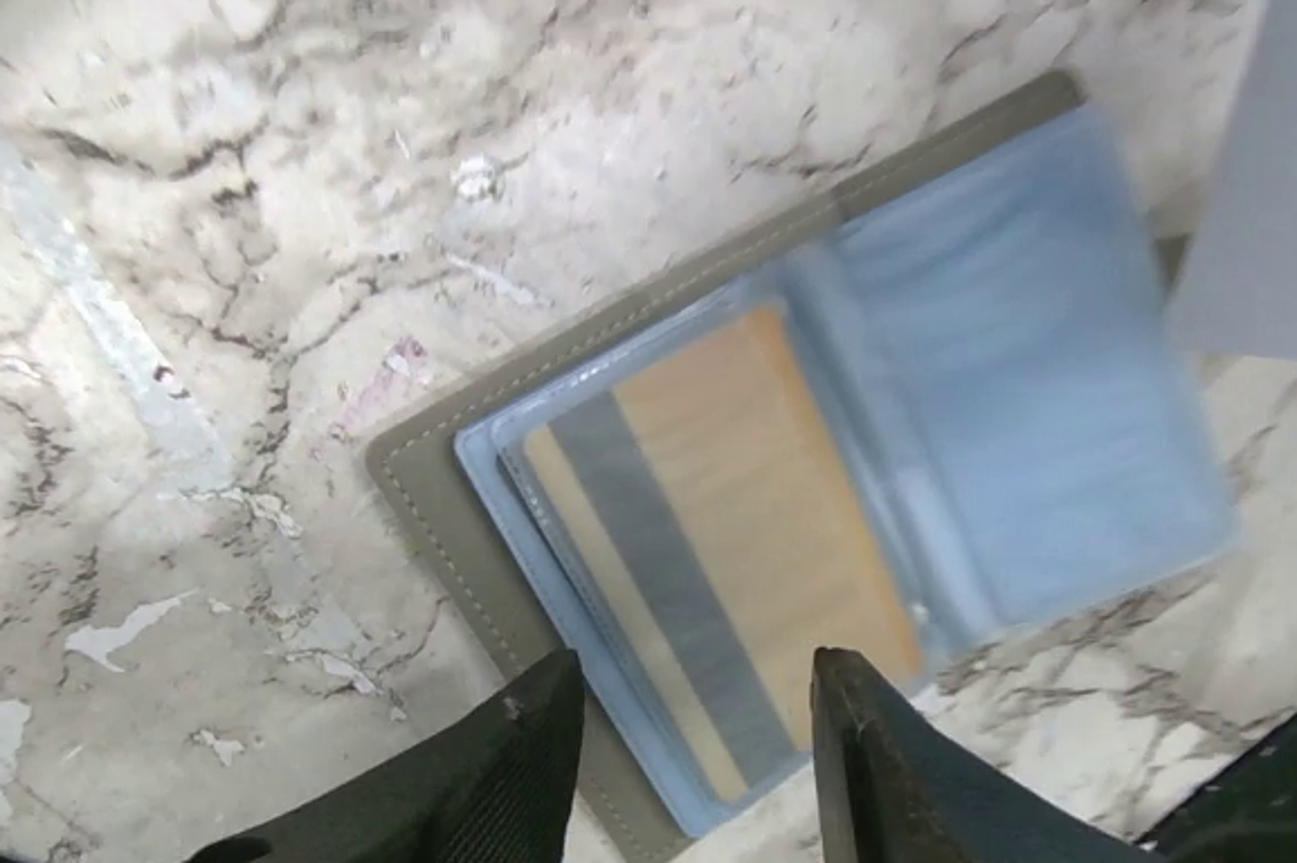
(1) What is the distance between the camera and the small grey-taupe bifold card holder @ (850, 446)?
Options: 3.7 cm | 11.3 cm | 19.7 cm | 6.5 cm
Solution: 19.7 cm
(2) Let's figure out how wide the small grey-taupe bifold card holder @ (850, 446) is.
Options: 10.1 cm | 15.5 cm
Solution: 10.1 cm
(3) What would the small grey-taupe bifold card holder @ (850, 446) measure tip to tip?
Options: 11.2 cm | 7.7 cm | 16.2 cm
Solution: 16.2 cm
